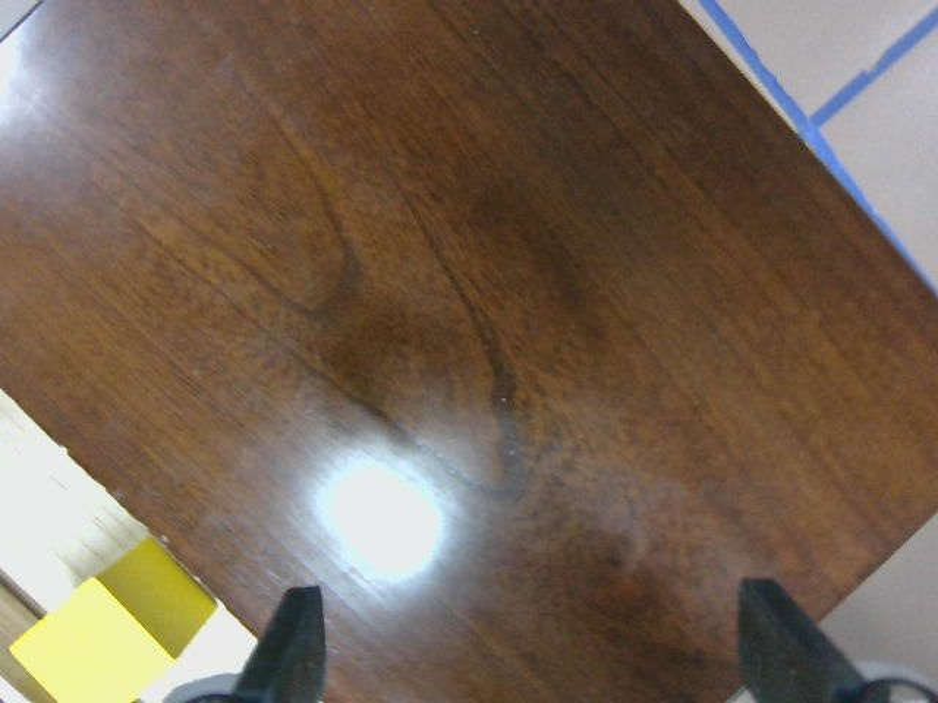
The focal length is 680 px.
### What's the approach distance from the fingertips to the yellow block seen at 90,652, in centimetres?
10.6 centimetres more.

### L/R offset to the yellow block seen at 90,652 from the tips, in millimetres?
Best guess: 169 millimetres left.

